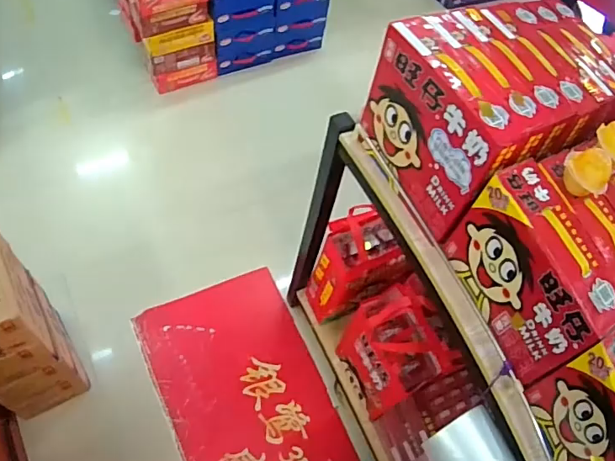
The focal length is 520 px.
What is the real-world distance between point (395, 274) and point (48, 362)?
35.32 inches

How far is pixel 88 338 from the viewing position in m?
1.549

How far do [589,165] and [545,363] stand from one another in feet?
0.953

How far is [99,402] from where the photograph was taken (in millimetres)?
1422

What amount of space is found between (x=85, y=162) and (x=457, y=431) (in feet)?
5.126

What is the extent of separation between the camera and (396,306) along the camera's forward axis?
3.921 ft

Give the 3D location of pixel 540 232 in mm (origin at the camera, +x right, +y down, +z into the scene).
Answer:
(326, 2, 668)

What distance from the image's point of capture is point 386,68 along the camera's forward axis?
0.819 metres

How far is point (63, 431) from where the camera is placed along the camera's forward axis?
1.330 metres

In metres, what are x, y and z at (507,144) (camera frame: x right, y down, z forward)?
(0.286, -0.117, 0.686)

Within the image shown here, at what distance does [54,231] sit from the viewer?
168.5cm

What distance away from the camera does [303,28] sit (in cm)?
217.9

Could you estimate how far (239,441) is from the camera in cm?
143.8

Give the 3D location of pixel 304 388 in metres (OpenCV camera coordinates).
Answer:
(0.004, 0.481, 1.544)

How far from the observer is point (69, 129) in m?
1.857

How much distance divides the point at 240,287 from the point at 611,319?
1.241m

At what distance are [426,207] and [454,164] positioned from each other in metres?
0.124
